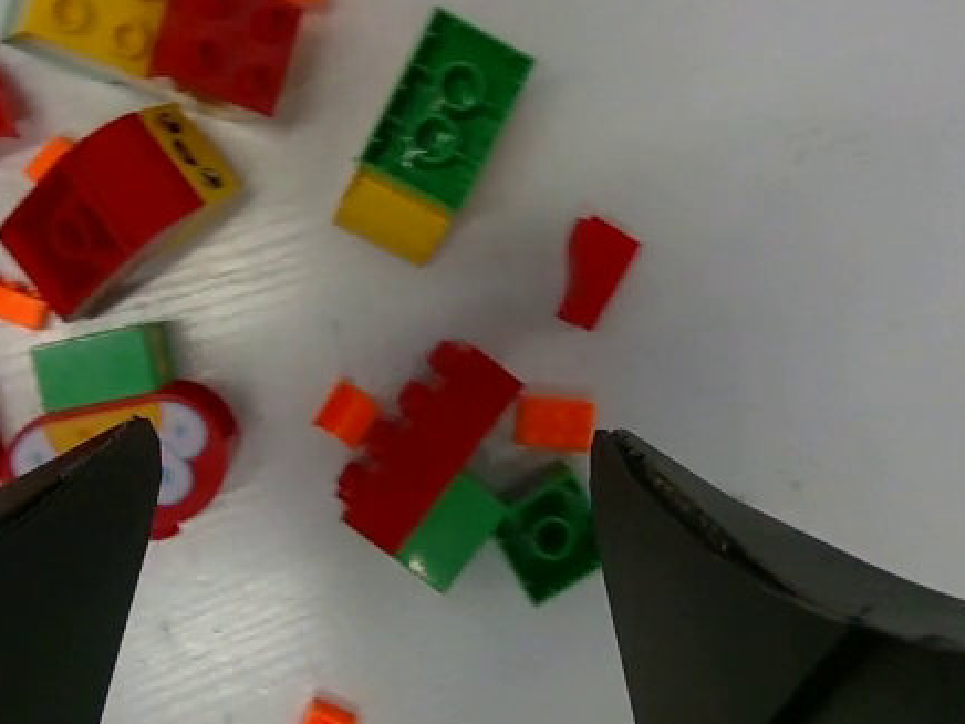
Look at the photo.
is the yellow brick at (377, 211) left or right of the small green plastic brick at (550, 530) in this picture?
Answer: Left.
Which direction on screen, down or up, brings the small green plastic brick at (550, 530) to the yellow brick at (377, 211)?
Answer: Up.
